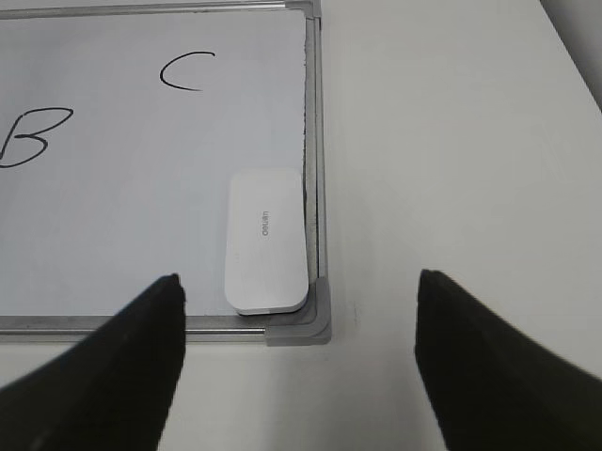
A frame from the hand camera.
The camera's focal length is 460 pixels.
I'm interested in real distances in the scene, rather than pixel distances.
### The spot at (x=581, y=63) to the spot at (x=104, y=159), how far?
About 53.4 cm

### So how far away from us is the spot at (x=163, y=224) in this picture?
About 40.6 cm

### Which of the spot at (x=451, y=433) and the spot at (x=269, y=360) is at the greater distance from the camera?
The spot at (x=269, y=360)

### distance camera the spot at (x=352, y=44)
About 56.1 cm

### what is distance of the spot at (x=581, y=63) to the camera
About 53.4 cm

### How far off is the spot at (x=446, y=299) from whoever took this picture?
About 10.2 cm

### Measure the spot at (x=446, y=299) to the spot at (x=451, y=433), straight line.
About 2.9 cm

